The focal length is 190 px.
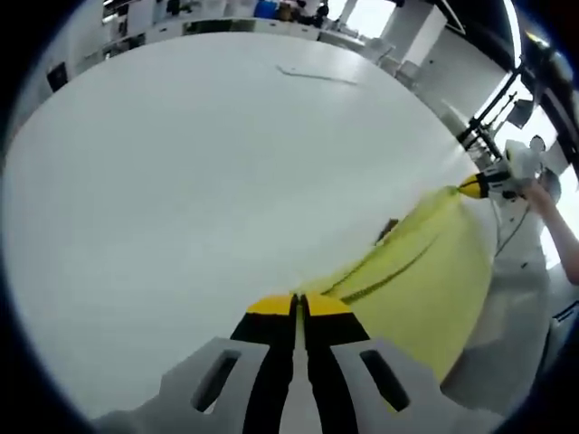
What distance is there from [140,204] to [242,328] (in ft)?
0.466

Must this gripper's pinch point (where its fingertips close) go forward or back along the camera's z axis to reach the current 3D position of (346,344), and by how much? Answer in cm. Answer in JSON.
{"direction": "back", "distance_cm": 6.4}

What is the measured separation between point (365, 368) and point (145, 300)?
14.6 cm

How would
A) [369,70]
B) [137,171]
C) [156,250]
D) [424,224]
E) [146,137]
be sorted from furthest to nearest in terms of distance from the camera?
[369,70] > [424,224] > [146,137] > [137,171] > [156,250]

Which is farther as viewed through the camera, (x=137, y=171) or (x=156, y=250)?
(x=137, y=171)

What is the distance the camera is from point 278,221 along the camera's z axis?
0.161 metres

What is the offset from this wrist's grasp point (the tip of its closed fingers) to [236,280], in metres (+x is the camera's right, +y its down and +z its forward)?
(-0.041, -0.001, 0.004)

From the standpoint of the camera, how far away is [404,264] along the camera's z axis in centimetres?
17.2

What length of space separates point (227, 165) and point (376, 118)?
1.014 feet

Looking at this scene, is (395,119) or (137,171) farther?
(395,119)

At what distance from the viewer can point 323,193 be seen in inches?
7.49

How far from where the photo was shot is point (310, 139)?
0.229 metres

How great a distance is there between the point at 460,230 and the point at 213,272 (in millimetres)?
350

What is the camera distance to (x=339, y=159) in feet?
0.736

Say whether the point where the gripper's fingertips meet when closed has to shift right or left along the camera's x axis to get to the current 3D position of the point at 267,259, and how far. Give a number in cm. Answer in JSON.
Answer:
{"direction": "left", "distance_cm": 2.0}

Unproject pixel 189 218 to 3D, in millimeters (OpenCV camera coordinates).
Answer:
(-88, 5, 140)

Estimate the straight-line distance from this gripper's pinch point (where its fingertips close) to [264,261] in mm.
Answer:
31

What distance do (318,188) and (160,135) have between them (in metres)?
0.196

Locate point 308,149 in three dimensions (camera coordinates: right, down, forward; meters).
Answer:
(0.014, -0.074, 0.218)

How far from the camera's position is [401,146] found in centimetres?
30.2

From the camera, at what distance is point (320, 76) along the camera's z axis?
0.372 meters

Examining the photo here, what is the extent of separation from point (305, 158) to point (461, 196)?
35.8 centimetres

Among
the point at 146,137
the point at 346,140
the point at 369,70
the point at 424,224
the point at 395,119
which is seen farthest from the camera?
the point at 369,70

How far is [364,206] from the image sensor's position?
198mm

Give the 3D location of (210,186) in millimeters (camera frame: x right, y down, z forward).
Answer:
(-78, -23, 159)

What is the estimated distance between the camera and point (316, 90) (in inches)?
12.43

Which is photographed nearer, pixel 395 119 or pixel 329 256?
pixel 329 256
